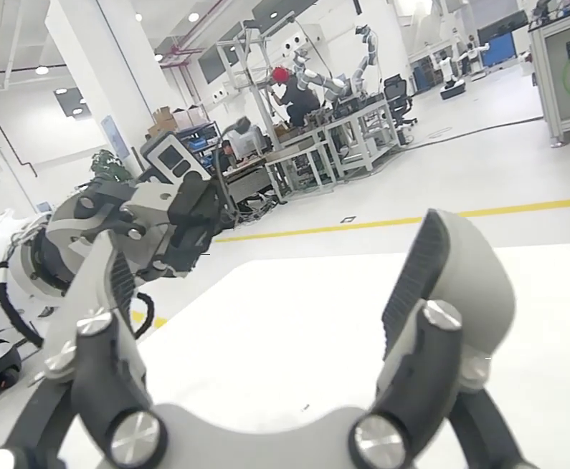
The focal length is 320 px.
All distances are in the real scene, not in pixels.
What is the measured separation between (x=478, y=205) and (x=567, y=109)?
1217 mm

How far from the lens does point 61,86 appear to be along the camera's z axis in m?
6.480

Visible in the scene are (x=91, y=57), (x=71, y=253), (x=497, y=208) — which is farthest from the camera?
(x=91, y=57)

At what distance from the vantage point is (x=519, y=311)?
43.1 centimetres

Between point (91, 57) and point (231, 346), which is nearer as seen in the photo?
point (231, 346)

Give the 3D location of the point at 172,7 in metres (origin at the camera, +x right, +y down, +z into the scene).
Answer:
(-2.404, -4.838, 6.302)

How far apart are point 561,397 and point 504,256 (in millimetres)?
265

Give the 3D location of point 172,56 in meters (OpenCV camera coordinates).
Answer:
(-2.591, -4.079, 6.850)

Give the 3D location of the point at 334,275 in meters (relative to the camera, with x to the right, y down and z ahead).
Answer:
(0.100, 0.083, 0.693)

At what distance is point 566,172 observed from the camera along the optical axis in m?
2.283

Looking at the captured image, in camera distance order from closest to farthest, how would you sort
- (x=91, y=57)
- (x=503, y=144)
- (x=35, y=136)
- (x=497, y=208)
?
1. (x=497, y=208)
2. (x=503, y=144)
3. (x=91, y=57)
4. (x=35, y=136)

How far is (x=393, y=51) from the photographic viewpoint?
21.054ft

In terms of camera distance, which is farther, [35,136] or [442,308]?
[35,136]

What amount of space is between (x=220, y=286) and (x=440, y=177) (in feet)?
9.500

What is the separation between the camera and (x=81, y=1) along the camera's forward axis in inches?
166.11

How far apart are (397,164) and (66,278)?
4295mm

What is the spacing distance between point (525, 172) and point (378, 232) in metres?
1.168

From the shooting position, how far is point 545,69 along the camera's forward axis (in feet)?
8.540

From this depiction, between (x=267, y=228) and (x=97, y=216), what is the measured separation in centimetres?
354.7

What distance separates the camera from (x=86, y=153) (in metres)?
6.725

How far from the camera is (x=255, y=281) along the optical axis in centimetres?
80.8

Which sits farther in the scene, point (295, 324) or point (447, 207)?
point (447, 207)

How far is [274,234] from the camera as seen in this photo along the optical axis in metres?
3.469
